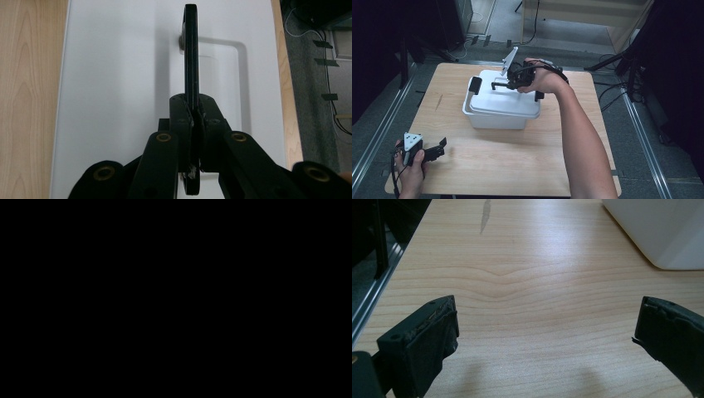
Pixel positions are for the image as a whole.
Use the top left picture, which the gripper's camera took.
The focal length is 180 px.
Estimate depth: point <295, 124>. Give it in centimeters. Reply in plain English. Answer: In this image, the depth of point <295, 124> is roughly 35.8 cm.
Estimate the distance from the camera to point <339, 167>. Give it in centimeters. Reply in plain English. Answer: The scene depth at point <339, 167> is 115.2 cm.
For this image, determine the depth of point <328, 85>. Give it in centimeters. Reply in plain English. Answer: In this image, the depth of point <328, 85> is roughly 122.6 cm.
Estimate the distance from the camera to point <16, 93>. Give it in centimeters. Reply in plain English. Answer: In camera coordinates, point <16, 93> has a depth of 25.1 cm.
Compute the depth of point <325, 161> in camera coordinates. Give it in centimeters. Reply in plain English. Answer: Relative to the camera, point <325, 161> sits at a depth of 113.1 cm.
